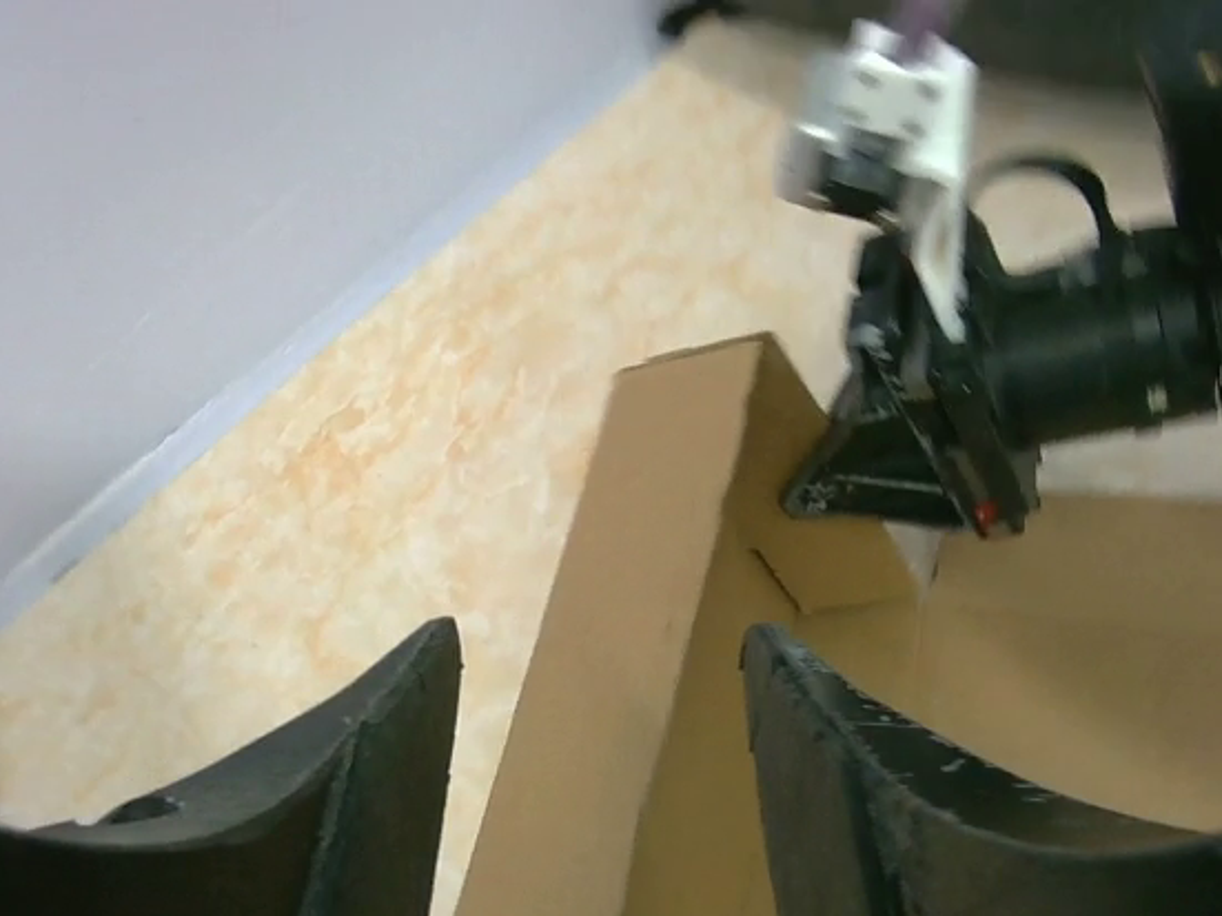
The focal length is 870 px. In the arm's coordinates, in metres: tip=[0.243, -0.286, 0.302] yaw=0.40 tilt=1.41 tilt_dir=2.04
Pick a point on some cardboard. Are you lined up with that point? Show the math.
Cardboard: pixel (1114, 653)
Where the gripper would land, going straight down: (847, 882)
Error right in the picture ≈ 0.125 m
Error up in the picture ≈ 0.086 m
Picture right, in the arm's axes = (cos(yaw), sin(yaw)) = (cos(0.40), sin(0.40)) = (0.921, 0.389)
Picture up, in the arm's axes = (-sin(yaw), cos(yaw)) = (-0.389, 0.921)
Move = error right · picture right + error up · picture up = 0.125 · (0.921, 0.389) + 0.086 · (-0.389, 0.921) = (0.082, 0.128) m
Target = tip + move = (0.243, -0.286) + (0.082, 0.128) = (0.325, -0.158) m
Length of the move = √(0.082² + 0.128²) = 0.152 m
Lined up (within 0.02 m)? 0.152 ≥ 0.02, so no
